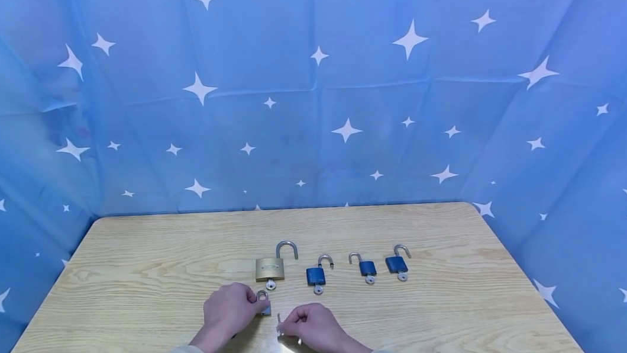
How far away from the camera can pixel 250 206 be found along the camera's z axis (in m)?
0.720

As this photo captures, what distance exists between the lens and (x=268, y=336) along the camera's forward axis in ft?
1.606

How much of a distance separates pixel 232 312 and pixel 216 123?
381mm

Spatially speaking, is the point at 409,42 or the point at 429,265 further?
the point at 429,265

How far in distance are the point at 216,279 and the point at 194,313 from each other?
8.0cm

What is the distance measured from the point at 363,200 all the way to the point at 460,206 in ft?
0.840

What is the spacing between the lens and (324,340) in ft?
1.320

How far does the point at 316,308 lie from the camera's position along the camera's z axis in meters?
0.468

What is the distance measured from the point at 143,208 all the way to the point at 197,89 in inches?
15.64

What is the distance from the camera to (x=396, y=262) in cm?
61.7

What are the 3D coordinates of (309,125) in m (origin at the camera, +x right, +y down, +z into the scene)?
(-0.010, -0.116, 0.575)

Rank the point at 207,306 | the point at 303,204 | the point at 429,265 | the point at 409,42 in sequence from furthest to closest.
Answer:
the point at 303,204 → the point at 429,265 → the point at 409,42 → the point at 207,306

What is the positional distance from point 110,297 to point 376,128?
0.664 metres

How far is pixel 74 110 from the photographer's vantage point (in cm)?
51.2

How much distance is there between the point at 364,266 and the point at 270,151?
342 mm

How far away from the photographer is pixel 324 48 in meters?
0.481

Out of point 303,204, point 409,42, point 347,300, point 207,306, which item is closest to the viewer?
point 207,306

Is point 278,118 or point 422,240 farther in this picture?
point 422,240

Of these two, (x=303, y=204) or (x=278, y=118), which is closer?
(x=278, y=118)

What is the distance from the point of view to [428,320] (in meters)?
0.531

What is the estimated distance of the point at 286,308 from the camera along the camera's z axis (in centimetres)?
52.4

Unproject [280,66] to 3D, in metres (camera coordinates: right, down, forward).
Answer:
(-0.058, -0.213, 0.488)

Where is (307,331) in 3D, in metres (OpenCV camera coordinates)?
(-0.009, 0.262, 0.420)
